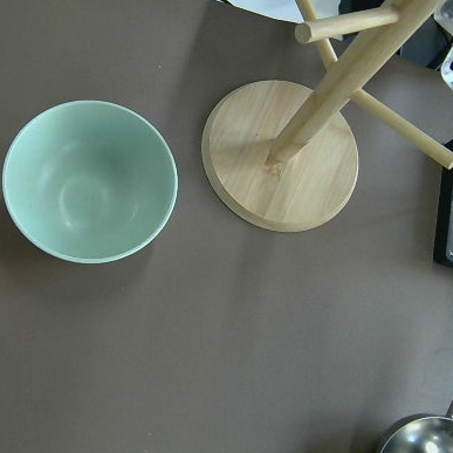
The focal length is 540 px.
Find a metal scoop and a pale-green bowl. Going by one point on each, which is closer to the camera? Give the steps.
Metal scoop: pixel (434, 448), depth ≈ 42.1 cm
Pale-green bowl: pixel (90, 178), depth ≈ 46.7 cm
Depths: 42.1 < 46.7
Closer: metal scoop
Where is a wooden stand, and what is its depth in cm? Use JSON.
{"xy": [278, 143], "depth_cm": 47.7}
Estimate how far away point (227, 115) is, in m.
0.50
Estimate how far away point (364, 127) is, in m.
0.54
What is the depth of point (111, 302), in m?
0.45
